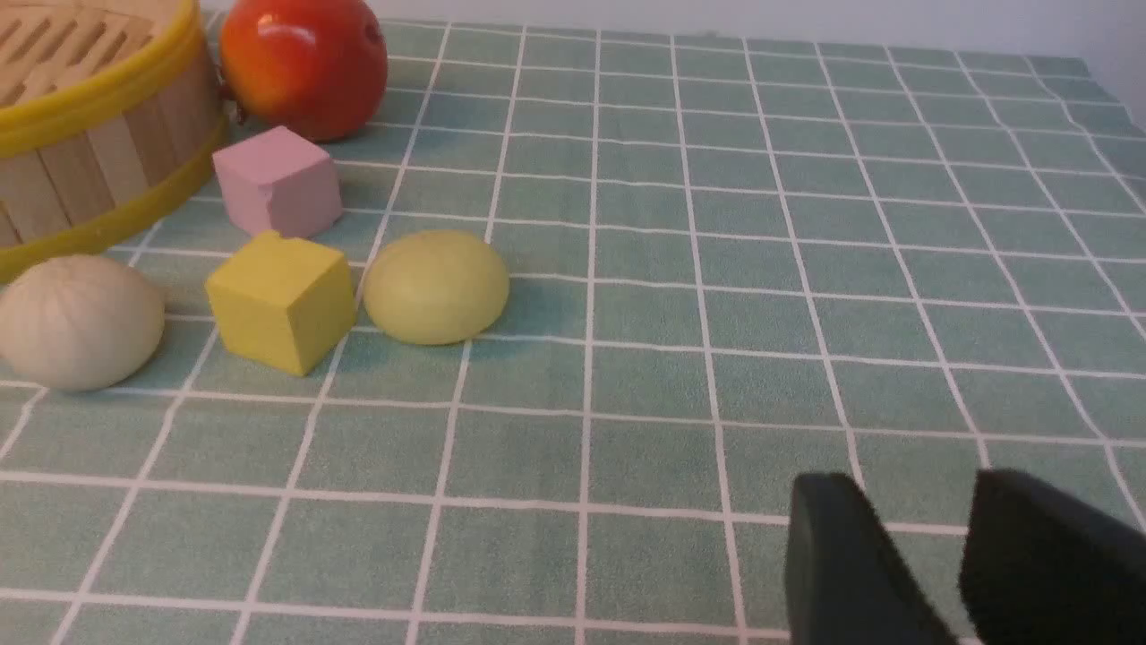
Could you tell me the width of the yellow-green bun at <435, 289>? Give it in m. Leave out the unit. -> 0.055
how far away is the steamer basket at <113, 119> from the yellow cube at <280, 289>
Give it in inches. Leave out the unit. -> 4.7
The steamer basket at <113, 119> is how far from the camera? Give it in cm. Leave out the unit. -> 33.2
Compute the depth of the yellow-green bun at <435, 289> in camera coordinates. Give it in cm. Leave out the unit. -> 30.1
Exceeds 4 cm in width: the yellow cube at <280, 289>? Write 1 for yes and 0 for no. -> 1
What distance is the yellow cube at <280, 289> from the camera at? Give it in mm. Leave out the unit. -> 287
